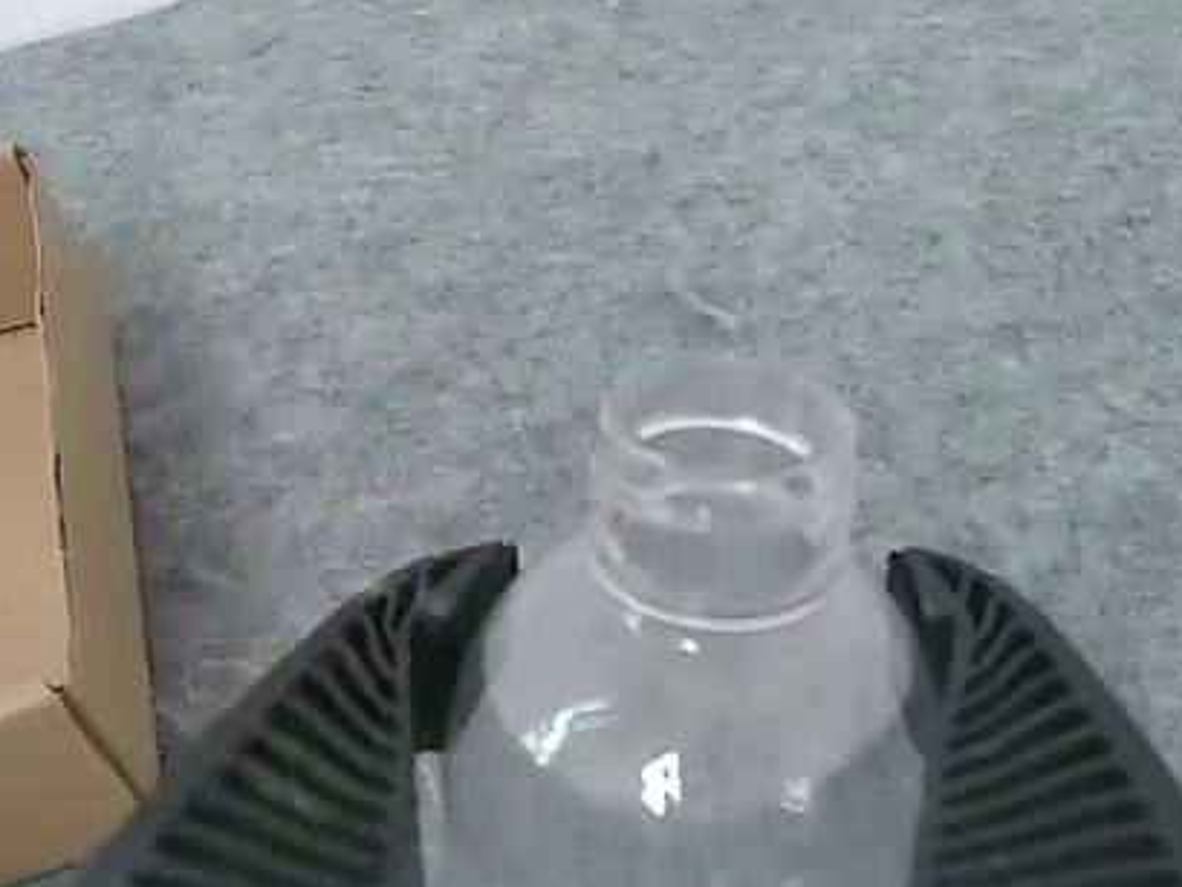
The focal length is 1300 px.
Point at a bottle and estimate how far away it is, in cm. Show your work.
Pixel: (683, 769)
Edge pixels: (460, 684), (911, 684)
Size in pixels = 911 − 460 = 451 px
Physical size ≈ 3.9 cm
Distance = focal length × physical size / size in pixels = 1300 × 3.9 / 451 = 11.2 cm
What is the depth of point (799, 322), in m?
0.348
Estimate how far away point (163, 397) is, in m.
0.330
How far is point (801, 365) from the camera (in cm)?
33.6
